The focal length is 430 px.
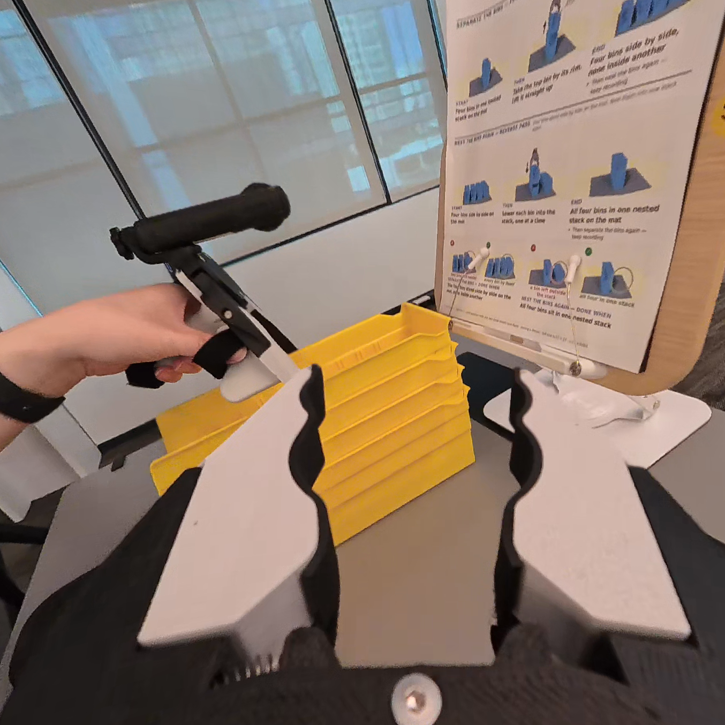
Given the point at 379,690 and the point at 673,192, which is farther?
the point at 673,192

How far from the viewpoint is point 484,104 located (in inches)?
17.17

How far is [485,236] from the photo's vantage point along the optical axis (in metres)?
0.456

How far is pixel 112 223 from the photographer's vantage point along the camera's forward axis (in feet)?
9.028

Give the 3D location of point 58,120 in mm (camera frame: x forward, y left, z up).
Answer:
(2594, 1514, 1213)

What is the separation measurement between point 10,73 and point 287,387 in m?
3.193

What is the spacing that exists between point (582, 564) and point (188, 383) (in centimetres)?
314.7

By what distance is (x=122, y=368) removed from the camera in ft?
1.211

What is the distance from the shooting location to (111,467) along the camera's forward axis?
816 mm

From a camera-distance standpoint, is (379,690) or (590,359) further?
(590,359)

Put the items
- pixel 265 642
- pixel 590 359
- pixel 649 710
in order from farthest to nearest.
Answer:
pixel 590 359 → pixel 265 642 → pixel 649 710

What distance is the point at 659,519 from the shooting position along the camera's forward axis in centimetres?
6.8

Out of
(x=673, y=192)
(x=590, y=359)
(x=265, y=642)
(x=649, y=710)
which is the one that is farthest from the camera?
(x=590, y=359)

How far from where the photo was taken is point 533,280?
0.391 metres

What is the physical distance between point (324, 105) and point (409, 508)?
315.0 cm

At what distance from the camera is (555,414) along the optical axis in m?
0.099

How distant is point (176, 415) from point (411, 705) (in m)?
0.435

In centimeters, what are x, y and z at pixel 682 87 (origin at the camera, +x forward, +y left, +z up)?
(25.8, -20.0, 16.9)

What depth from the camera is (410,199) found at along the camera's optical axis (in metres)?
3.313

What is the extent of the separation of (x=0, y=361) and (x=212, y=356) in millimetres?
120

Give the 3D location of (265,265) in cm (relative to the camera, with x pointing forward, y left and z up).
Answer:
(303.9, 59.7, 61.6)

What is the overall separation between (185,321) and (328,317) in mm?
2897
